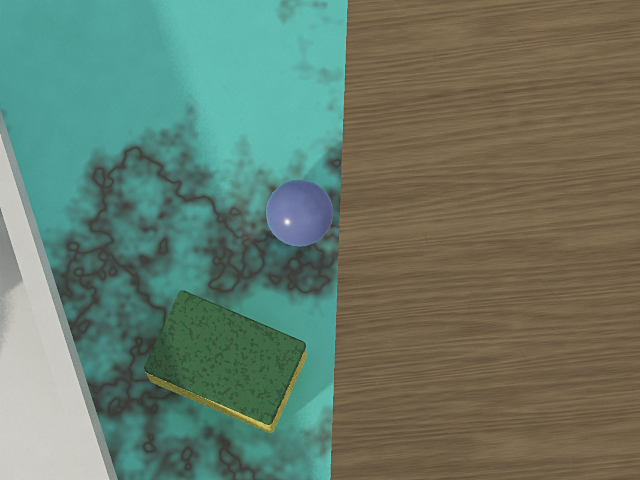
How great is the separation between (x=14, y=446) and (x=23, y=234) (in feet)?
0.46

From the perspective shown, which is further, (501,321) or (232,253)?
(501,321)

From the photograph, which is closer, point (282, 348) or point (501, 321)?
point (282, 348)

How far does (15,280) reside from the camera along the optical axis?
122.8 centimetres

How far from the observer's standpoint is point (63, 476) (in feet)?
3.92

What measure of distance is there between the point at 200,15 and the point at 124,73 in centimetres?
6.4

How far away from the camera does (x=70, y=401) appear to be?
3.723ft

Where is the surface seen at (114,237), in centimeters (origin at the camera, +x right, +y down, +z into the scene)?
(-13.3, -0.2, 123.7)

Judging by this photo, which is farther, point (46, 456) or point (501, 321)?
point (501, 321)

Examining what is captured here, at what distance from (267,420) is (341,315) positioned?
2.928 ft

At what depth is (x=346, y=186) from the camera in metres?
2.09

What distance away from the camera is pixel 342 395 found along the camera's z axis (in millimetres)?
2035

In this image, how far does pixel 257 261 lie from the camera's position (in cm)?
123.3

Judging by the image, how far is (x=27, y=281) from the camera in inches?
45.41

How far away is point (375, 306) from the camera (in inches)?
81.09

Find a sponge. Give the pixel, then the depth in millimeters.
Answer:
[226, 361], 1176 millimeters

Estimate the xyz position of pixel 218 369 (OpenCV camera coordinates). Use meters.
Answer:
(-0.062, 0.080, 1.175)

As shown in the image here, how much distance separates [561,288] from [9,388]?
3.180 feet
